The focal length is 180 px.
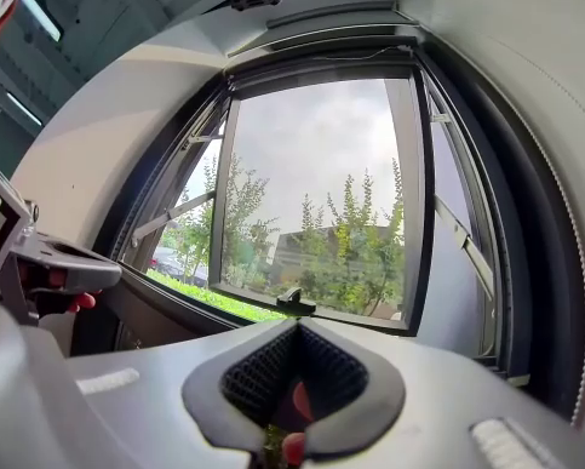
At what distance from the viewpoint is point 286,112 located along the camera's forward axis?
1.885 feet

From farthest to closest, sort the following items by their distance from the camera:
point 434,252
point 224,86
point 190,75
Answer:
point 224,86 → point 190,75 → point 434,252

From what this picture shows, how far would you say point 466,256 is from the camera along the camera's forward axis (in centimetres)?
23.2

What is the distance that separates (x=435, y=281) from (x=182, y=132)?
0.792 metres

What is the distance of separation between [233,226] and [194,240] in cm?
14.4

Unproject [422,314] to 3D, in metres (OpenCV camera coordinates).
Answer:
(0.330, 0.208, 0.393)

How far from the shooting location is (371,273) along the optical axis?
19.29 inches

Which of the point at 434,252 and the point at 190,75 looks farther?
the point at 190,75

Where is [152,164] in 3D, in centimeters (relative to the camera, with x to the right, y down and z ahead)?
(-37.2, -18.2, 40.1)

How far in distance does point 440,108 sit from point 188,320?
63.2 centimetres

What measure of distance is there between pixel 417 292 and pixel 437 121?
1.410 feet

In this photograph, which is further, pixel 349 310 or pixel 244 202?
pixel 244 202

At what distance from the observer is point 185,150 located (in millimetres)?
498

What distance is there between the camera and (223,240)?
0.668m

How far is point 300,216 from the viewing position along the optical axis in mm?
560

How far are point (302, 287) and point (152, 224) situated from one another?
468 millimetres

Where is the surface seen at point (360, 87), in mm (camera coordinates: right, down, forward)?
(220, -479, 481)

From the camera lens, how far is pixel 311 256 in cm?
54.9

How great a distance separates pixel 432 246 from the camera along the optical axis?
0.386m

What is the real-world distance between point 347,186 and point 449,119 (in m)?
0.308

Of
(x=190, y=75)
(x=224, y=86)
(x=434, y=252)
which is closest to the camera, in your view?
(x=434, y=252)

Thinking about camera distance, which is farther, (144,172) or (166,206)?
(166,206)

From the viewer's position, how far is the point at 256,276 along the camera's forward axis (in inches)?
24.38
